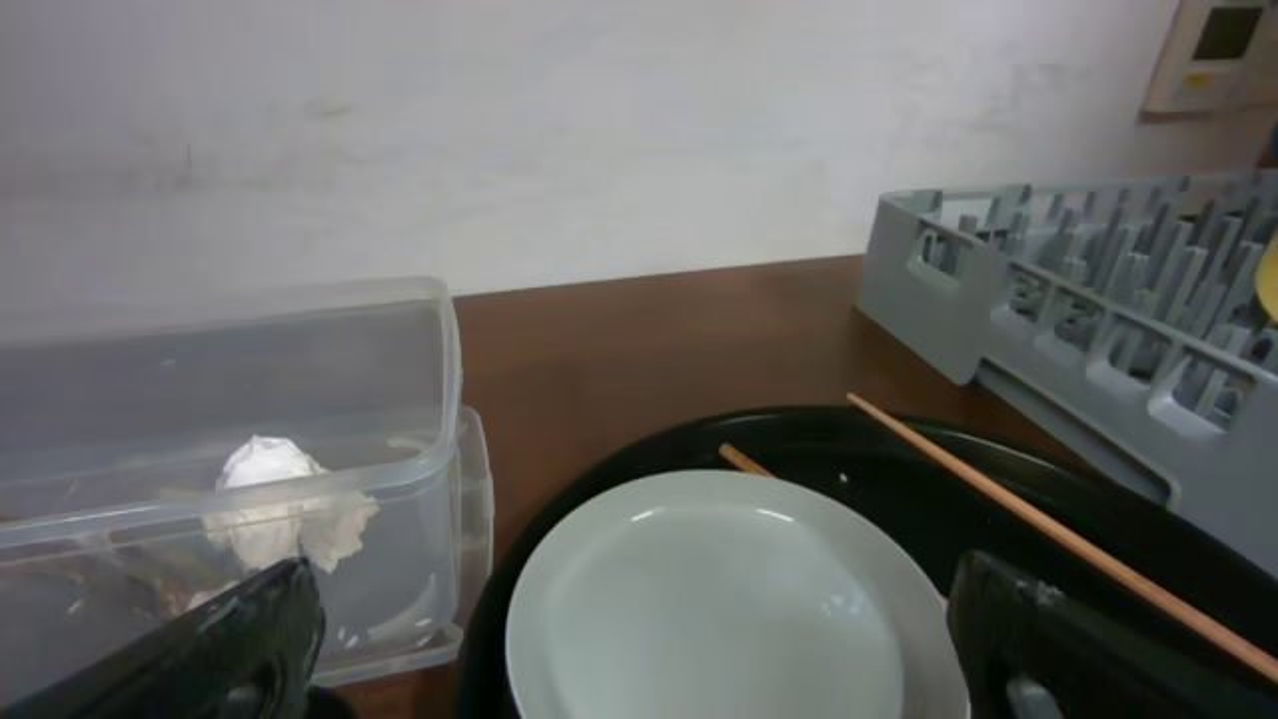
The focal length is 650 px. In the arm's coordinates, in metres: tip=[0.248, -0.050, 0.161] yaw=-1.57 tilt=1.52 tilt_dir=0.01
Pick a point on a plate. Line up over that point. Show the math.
Plate: pixel (717, 598)
Where the gripper would land: below the picture
Offset right in the picture ≈ 0.038 m
Offset up in the picture ≈ 0.146 m
Picture right, in the arm's axes = (cos(yaw), sin(yaw)) = (cos(-1.57), sin(-1.57)) = (0.001, -1.000)
Picture up, in the arm's axes = (-sin(yaw), cos(yaw)) = (1.000, 0.001)
Move = offset right · picture right + offset up · picture up = 0.038 · (0.001, -1.000) + 0.146 · (1.000, 0.001) = (0.146, -0.038) m
Goal = tip + move = (0.248, -0.050) + (0.146, -0.038) = (0.394, -0.088) m
Length of the move = √(0.146² + (-0.038)²) = 0.151 m
Already lined up (within 0.02 m)? 0.151 ≥ 0.02, so no
